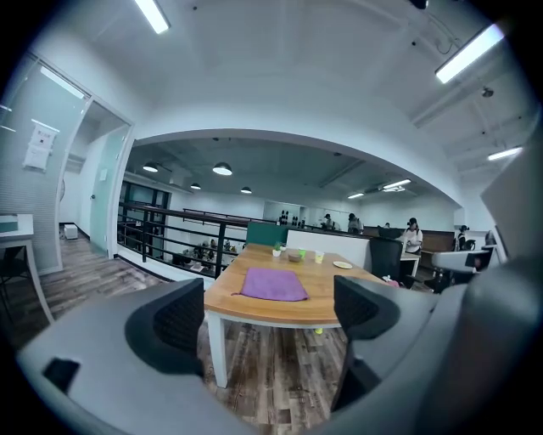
Give me the range from the camera to the towel at [274, 285]. (in m)
0.55

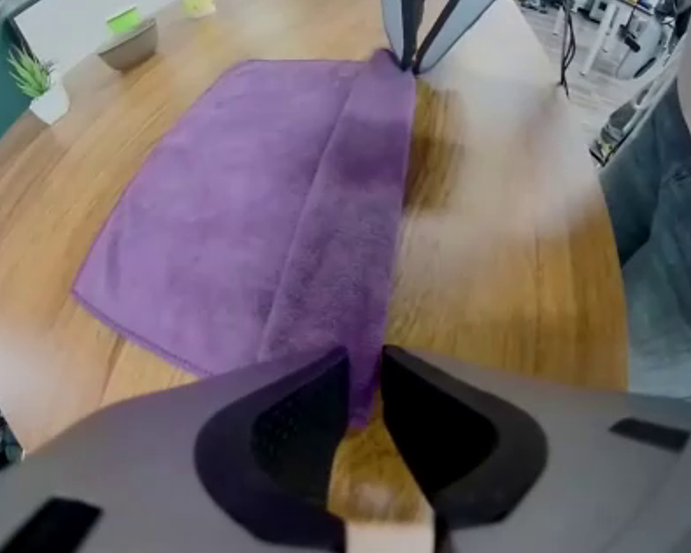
Give me the range from the camera to point [414, 111]. (in m)
0.17

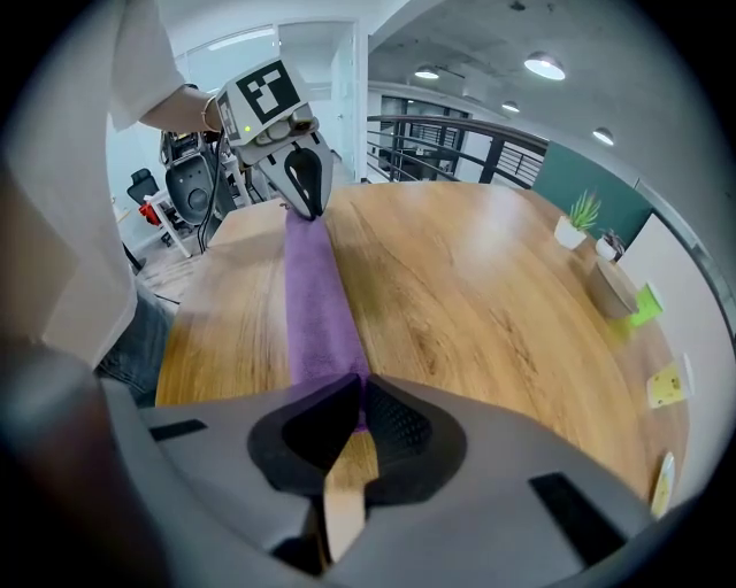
Give me the range from the camera to the towel at [319, 310]. (in m)
0.15

